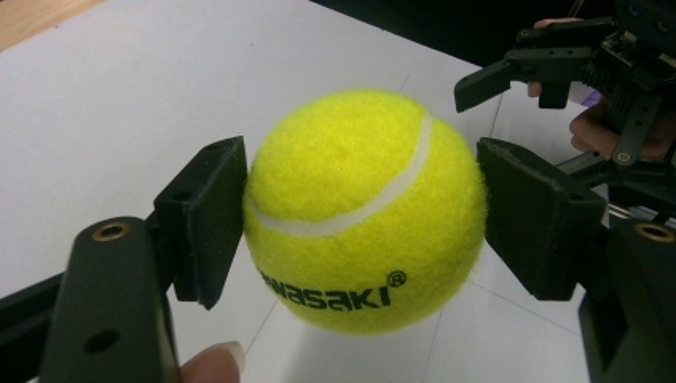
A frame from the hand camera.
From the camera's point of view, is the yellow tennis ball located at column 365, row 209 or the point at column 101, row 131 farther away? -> the point at column 101, row 131
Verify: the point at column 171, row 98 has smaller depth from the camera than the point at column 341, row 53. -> yes
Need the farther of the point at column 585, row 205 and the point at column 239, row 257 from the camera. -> the point at column 239, row 257
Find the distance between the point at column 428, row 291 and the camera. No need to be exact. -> about 7 centimeters
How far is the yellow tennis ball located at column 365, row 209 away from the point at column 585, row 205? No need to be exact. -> about 5 centimeters
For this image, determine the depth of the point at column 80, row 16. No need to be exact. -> about 32 centimeters
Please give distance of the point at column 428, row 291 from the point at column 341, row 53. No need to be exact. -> about 33 centimeters
